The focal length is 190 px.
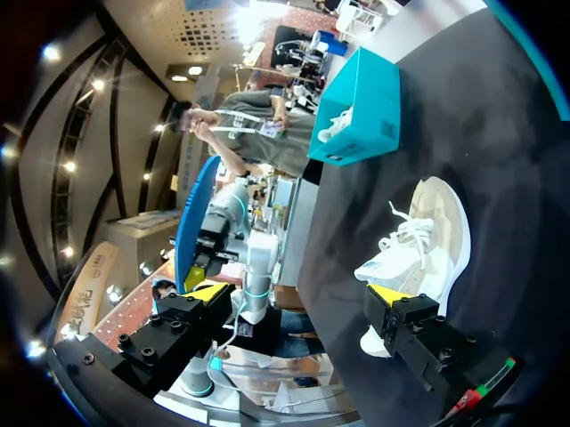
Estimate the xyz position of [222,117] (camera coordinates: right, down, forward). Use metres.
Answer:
(-0.443, -0.592, 0.919)

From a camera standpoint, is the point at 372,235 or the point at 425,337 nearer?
the point at 425,337

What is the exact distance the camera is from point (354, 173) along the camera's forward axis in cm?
60.7

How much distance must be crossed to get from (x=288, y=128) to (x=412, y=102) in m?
0.759

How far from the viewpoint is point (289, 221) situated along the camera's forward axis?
4.807 feet

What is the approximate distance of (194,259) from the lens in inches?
9.80

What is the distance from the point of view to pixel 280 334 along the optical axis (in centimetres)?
102.5

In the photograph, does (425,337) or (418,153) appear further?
(418,153)

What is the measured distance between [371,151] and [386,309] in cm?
47.9

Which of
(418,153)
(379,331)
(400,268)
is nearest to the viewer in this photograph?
(379,331)

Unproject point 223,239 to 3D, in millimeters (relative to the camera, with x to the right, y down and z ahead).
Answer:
(-134, 38, 316)

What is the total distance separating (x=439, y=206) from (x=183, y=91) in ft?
23.880

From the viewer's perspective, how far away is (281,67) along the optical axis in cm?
469.0

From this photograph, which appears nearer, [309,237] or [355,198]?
[355,198]

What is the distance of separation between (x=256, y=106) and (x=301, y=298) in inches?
43.56

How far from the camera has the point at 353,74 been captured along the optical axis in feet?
1.562

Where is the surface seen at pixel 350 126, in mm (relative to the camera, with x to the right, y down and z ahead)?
(114, -200, 361)

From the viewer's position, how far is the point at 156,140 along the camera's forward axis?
14.972 ft

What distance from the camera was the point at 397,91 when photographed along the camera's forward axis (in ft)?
1.218

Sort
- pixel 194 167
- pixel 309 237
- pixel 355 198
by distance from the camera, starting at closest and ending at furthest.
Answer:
pixel 355 198, pixel 309 237, pixel 194 167

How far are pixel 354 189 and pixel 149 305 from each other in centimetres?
411.3

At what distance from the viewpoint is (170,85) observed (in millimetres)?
4040

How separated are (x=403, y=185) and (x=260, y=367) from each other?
8.308ft
